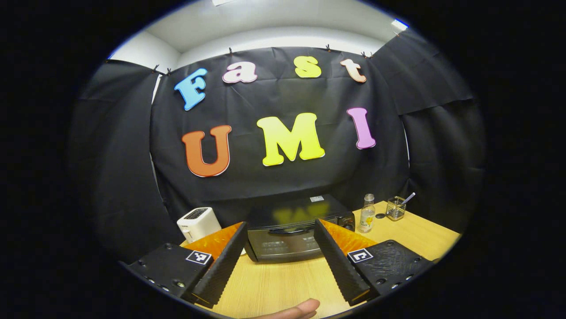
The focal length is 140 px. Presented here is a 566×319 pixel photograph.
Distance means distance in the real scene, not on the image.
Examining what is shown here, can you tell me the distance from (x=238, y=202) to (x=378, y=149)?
895 millimetres

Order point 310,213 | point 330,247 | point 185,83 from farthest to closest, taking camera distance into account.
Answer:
point 185,83 > point 310,213 > point 330,247

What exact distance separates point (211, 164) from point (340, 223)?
66.0 centimetres

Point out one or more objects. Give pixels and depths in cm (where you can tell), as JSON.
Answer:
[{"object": "wooden table", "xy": [283, 284]}, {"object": "small clear bottle", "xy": [367, 213]}, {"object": "white toaster", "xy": [197, 223], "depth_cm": 44.6}, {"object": "black electric oven", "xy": [287, 237], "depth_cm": 33.9}, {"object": "wire basket", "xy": [395, 208]}]

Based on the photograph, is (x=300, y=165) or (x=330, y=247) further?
(x=300, y=165)

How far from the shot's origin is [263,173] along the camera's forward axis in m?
0.706

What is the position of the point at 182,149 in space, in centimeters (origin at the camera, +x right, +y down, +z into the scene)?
(-56.4, -8.9, 66.8)

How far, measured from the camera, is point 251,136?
71.0 centimetres

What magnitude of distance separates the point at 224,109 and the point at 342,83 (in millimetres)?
772

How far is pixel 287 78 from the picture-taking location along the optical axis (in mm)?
736

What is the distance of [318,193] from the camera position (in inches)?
28.15

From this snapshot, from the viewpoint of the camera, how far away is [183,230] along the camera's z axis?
16.25 inches

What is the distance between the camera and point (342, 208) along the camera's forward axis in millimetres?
375

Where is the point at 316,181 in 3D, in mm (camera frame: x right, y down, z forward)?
(190, 112, 721)

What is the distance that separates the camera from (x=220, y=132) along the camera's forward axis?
0.692 meters

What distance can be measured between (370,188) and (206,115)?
1092 millimetres

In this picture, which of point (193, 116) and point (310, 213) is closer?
point (310, 213)

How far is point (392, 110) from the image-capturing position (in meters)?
0.672
